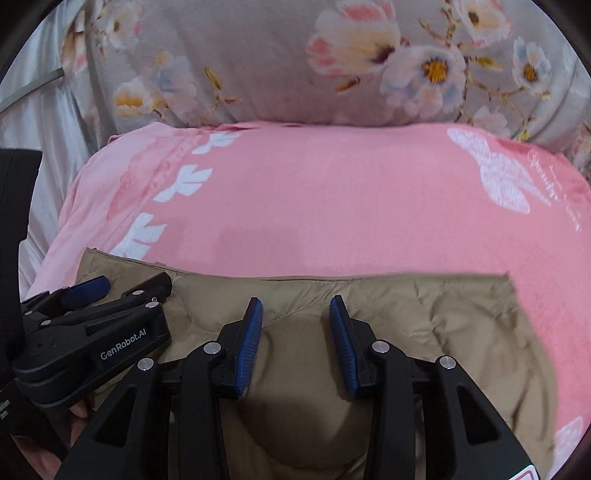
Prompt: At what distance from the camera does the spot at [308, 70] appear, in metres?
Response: Approx. 0.349 m.

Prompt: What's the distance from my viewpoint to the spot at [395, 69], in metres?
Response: Approx. 0.315 m.

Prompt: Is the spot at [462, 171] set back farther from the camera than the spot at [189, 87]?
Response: No.

